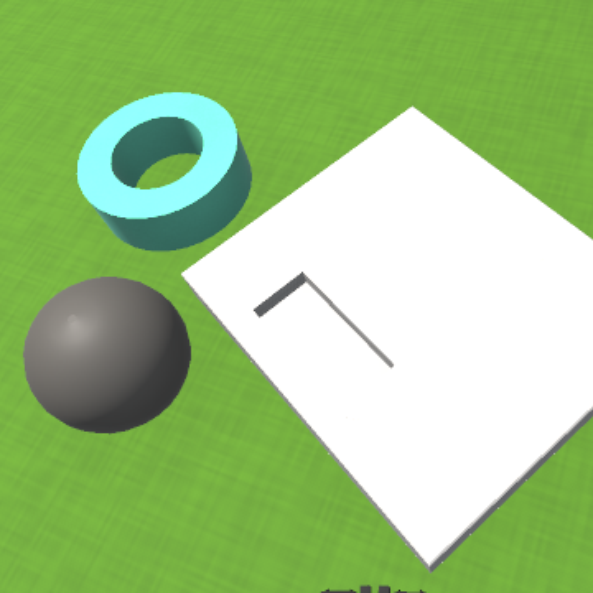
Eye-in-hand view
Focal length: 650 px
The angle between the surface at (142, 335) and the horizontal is 48°.
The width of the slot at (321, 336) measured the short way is 1.9 centimetres.
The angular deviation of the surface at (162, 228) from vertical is 0°.
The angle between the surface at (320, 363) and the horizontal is 0°.
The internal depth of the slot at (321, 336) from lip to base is 0.6 centimetres.
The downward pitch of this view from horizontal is 58°.
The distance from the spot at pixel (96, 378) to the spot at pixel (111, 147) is 9.7 centimetres.
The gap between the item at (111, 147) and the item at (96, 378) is 2.7 centimetres.
